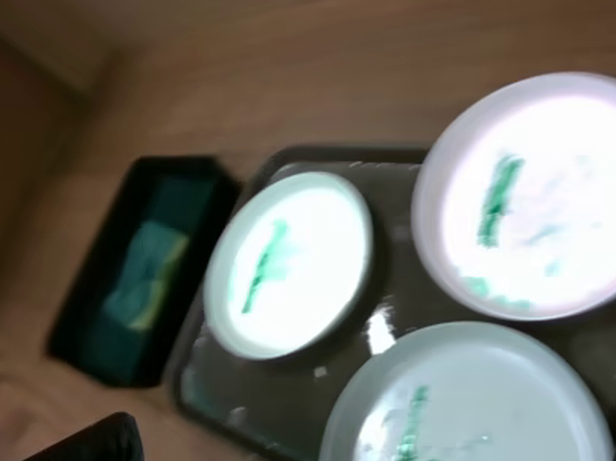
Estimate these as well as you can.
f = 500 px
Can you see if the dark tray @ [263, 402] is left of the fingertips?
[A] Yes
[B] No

A

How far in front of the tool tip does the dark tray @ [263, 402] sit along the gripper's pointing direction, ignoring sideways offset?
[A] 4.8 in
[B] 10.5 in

B

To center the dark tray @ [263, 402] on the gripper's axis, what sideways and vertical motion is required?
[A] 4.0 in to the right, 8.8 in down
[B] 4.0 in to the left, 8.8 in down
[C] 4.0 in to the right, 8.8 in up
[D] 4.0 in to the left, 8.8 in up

B

